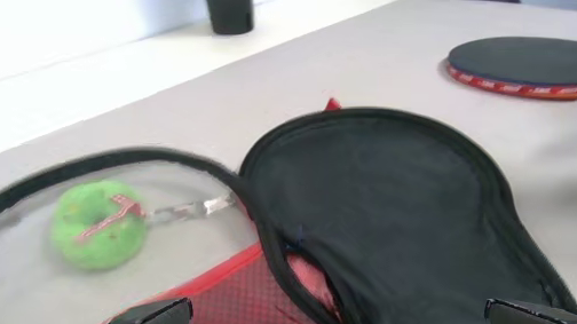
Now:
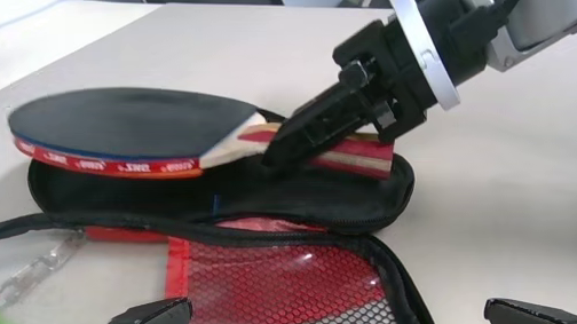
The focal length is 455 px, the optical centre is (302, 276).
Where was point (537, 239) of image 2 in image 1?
out of view
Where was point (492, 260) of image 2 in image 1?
out of view
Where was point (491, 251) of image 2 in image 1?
out of view
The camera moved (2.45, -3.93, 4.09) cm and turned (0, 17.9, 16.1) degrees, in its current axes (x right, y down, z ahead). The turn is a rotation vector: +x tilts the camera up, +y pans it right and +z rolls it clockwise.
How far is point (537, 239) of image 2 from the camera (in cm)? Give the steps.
Match in image 1: out of view, so can't triangulate
Estimated depth ~ 25.3 cm
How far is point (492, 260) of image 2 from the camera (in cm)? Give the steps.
Match in image 1: out of view, so can't triangulate
Estimated depth ~ 24.2 cm
